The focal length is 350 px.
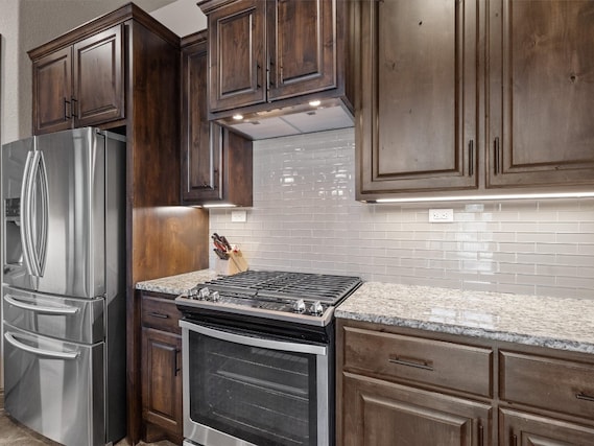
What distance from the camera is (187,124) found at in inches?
88.9

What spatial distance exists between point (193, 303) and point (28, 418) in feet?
4.62

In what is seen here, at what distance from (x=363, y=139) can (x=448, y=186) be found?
46cm

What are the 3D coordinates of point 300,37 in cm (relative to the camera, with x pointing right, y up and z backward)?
(1, 92, -173)

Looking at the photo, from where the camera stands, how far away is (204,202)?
2240 mm

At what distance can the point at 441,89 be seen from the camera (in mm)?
1599

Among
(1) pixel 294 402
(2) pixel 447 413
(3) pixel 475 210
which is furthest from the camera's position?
(3) pixel 475 210

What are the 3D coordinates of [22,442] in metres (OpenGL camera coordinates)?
(-1.67, -1.33, -2.05)

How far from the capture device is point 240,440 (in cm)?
166

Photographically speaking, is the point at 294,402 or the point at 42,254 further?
the point at 42,254

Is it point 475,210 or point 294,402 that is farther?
point 475,210

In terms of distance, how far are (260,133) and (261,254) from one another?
0.83 meters

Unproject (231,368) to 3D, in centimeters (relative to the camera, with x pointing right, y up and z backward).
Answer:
(-32, -71, -169)

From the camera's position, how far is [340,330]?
149 cm

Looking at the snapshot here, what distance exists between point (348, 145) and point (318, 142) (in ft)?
0.65

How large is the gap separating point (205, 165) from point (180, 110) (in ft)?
1.45

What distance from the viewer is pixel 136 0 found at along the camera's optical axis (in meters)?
2.86

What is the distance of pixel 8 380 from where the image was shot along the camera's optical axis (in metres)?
2.17

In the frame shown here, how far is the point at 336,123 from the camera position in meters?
2.06

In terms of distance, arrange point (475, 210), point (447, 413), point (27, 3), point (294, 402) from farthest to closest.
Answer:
point (27, 3) > point (475, 210) > point (294, 402) > point (447, 413)

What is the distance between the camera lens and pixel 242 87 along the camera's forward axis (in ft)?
6.10

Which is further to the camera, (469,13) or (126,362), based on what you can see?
(126,362)

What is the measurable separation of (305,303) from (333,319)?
14cm
